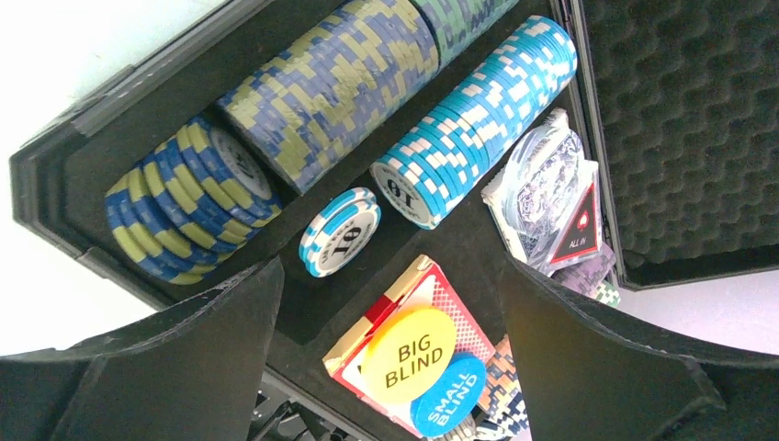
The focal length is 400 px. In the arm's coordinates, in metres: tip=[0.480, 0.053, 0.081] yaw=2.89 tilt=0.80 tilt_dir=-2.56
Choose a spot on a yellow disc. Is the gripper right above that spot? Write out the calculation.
Yellow disc: at (410, 349)
Going straight down, the gripper lands at: (359, 246)
Offset right in the picture: about 0.014 m
Offset up in the picture: about -0.048 m
Picture right, in the arm's axes = (cos(yaw), sin(yaw)) = (cos(2.89), sin(2.89)) = (-0.969, 0.249)
Picture up, in the arm's axes = (-sin(yaw), cos(yaw)) = (-0.249, -0.969)
Move = offset right * picture right + offset up * picture up = 0.014 * (-0.969, 0.249) + (-0.048) * (-0.249, -0.969) = (-0.002, 0.050) m
Goal = tip + move = (0.480, 0.053) + (-0.002, 0.050) = (0.478, 0.103) m
Distance to move = sqrt((-0.002)^2 + 0.050^2) = 0.050 m
Lined up (within 0.02 m)? 0.050 >= 0.02, so no
